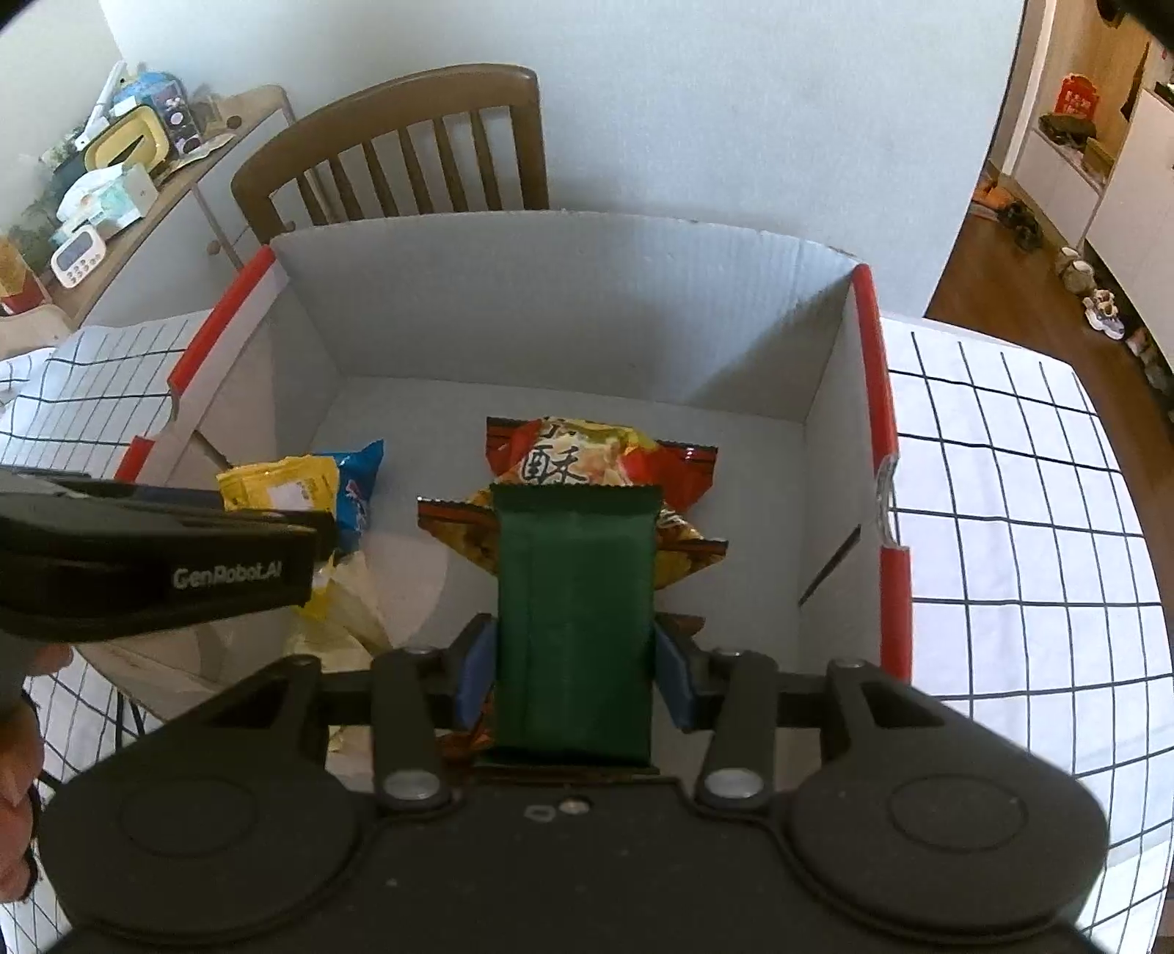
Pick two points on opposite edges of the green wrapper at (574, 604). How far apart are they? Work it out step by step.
Actual size ≈ 7.2 cm
Endpoints: (571, 763), (578, 484)
Size in the image = sqrt((578 - 571)^2 + (763 - 484)^2) = 279 px
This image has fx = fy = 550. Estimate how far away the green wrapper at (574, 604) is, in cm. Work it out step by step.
Distance = focal length * actual size / size in the image = 550 * 7.2 / 279 = 14.2 cm
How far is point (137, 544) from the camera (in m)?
0.067
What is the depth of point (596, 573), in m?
0.140
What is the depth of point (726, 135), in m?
0.766
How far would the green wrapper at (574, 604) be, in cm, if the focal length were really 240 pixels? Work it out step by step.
Distance = focal length * actual size / size in the image = 240 * 7.2 / 279 = 6.2 cm
